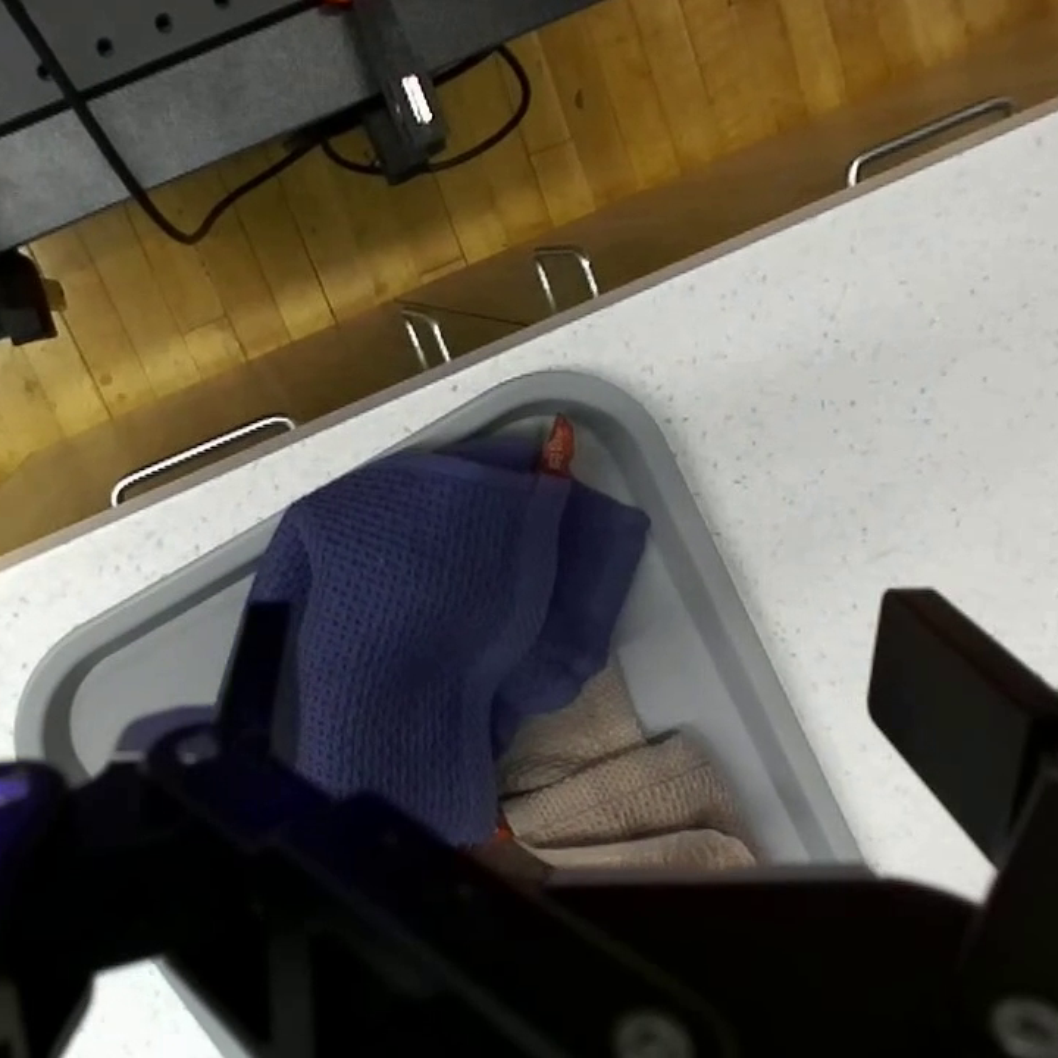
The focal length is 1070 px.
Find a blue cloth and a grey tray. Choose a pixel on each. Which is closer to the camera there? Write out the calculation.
Blue cloth: pixel (450, 563), depth ≈ 40.1 cm
Grey tray: pixel (135, 663), depth ≈ 45.3 cm
Compare the depths: 40.1 < 45.3
Answer: blue cloth
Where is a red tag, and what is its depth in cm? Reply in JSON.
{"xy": [560, 450], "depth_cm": 41.7}
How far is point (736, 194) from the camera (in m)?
0.892
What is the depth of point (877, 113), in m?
1.076
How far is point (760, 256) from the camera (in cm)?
46.3
